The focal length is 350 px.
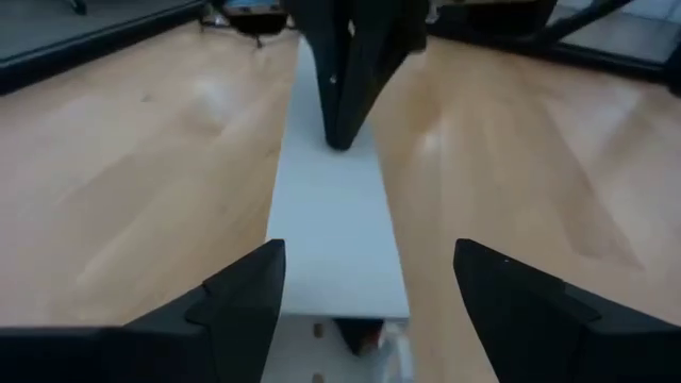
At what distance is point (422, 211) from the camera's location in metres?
0.228

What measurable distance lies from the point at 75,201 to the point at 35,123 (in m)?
0.100

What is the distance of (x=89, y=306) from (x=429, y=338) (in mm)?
149

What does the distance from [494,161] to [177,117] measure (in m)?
0.264

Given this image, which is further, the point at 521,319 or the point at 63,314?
the point at 63,314

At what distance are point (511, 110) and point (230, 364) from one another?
40.6 centimetres

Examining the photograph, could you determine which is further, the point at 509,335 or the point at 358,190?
the point at 358,190

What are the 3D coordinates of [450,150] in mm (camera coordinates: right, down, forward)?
(93, -38, 296)

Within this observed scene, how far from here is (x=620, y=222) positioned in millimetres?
250

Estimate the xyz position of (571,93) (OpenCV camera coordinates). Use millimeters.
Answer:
(313, -139, 466)

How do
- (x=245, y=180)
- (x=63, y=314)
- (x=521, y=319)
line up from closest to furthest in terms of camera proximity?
(x=521, y=319)
(x=63, y=314)
(x=245, y=180)

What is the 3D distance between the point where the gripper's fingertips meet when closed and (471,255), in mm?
30

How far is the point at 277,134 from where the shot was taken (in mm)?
274

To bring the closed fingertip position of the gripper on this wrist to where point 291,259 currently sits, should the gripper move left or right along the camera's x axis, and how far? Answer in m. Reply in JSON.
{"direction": "left", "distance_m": 0.028}

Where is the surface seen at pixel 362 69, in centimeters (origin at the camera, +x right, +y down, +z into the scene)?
(0.9, -6.1, 16.7)

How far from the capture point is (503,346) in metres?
0.081

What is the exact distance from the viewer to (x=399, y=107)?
0.346m

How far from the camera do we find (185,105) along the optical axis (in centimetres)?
28.9

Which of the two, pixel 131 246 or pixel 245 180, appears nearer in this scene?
pixel 131 246

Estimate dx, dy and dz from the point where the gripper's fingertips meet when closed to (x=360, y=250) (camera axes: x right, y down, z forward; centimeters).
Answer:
(-0.4, 0.1, 1.8)

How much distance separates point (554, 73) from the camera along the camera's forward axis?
1.705ft

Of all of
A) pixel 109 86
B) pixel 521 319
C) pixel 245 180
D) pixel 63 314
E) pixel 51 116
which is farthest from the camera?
pixel 109 86

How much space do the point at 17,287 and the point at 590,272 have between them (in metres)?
0.294

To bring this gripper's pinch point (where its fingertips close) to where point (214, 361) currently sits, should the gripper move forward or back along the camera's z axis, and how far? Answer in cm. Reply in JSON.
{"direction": "back", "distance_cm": 5.0}

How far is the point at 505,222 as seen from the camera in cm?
23.1

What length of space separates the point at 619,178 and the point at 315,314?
0.325 metres

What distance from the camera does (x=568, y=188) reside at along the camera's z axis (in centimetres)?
27.7
